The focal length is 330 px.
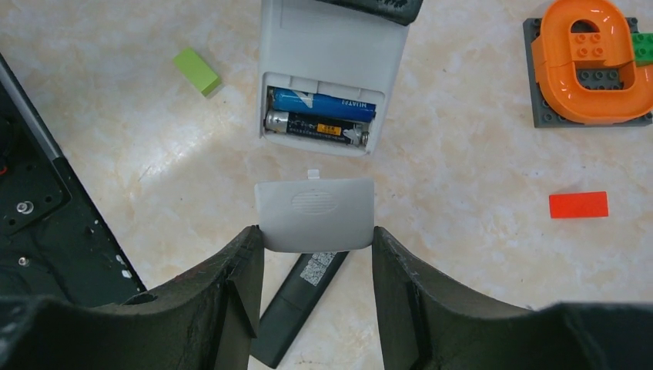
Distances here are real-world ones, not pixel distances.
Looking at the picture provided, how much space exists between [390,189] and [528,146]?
16.3 centimetres

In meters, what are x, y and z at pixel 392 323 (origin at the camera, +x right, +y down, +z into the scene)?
(0.020, 0.041, 0.099)

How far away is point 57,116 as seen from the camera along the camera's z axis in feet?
1.18

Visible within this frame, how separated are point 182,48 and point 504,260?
0.42 m

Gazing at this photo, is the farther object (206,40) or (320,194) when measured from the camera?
(206,40)

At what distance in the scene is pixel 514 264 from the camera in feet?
1.14

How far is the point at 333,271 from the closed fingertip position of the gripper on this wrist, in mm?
193

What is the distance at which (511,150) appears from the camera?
1.199ft

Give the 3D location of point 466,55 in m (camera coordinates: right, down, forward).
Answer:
(0.160, -0.150, 0.379)

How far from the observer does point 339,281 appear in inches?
13.46

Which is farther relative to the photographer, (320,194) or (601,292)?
(601,292)

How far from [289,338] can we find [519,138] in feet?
1.06

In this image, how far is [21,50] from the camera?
367mm

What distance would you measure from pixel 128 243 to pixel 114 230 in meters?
0.02

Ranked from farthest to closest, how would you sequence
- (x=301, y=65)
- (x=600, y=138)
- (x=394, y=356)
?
(x=600, y=138) → (x=301, y=65) → (x=394, y=356)

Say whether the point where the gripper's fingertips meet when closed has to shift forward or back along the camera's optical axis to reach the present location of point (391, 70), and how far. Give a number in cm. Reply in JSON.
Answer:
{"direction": "back", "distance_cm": 2.5}

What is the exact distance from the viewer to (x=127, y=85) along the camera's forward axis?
14.37 inches

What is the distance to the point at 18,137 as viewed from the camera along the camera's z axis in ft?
1.13

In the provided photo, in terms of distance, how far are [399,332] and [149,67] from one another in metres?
0.39

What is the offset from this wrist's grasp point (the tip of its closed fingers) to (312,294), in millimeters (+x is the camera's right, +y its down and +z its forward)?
(-10, 84, 177)

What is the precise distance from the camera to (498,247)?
0.35m

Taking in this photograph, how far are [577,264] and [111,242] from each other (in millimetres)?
492

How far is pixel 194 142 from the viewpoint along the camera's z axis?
0.36m

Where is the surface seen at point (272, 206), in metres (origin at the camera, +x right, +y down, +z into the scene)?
(-0.023, 0.008, 0.140)

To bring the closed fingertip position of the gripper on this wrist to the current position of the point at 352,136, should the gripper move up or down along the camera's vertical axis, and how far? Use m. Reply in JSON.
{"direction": "up", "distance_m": 0.043}

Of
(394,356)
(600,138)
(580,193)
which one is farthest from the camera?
(600,138)

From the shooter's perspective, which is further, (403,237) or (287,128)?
(403,237)
